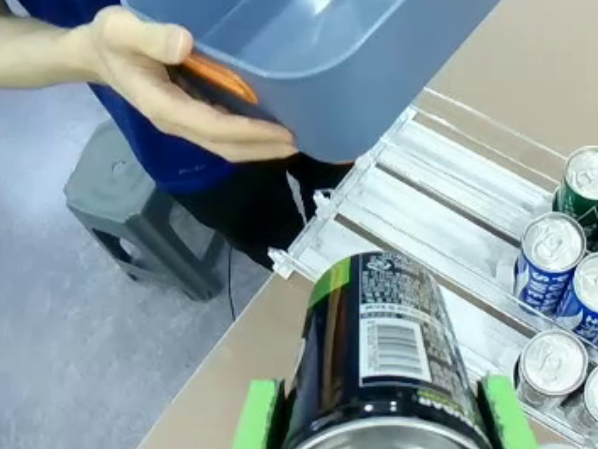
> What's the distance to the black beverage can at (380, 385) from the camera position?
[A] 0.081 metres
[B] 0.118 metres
B
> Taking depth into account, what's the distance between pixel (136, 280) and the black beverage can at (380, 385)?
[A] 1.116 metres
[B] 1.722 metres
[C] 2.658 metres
B
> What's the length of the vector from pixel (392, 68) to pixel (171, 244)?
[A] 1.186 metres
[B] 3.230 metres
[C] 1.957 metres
A
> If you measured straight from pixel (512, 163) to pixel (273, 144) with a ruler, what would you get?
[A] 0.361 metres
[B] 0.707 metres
A
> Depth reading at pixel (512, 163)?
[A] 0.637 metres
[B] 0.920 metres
A
